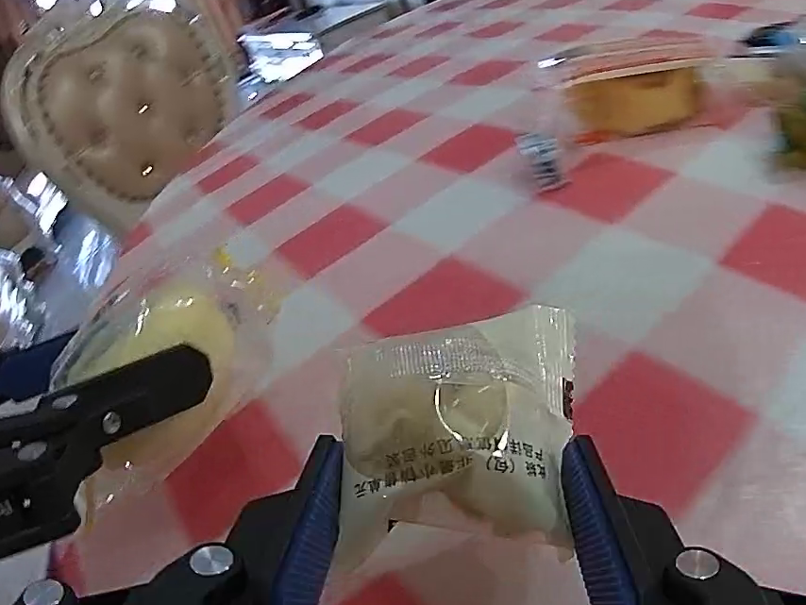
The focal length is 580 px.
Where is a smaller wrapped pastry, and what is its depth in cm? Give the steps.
Position in the image: (461, 436)
Opposite edges: (342, 444), (565, 445)
Apparent size = sqrt((565 - 342)^2 + (445 - 444)^2) = 223 px
Actual size: about 4.5 cm
Distance = focal length * actual size / apparent size = 580 * 4.5 / 223 = 11.7 cm
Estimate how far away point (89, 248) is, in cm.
289.9
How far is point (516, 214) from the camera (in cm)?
29.7
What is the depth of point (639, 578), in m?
0.073
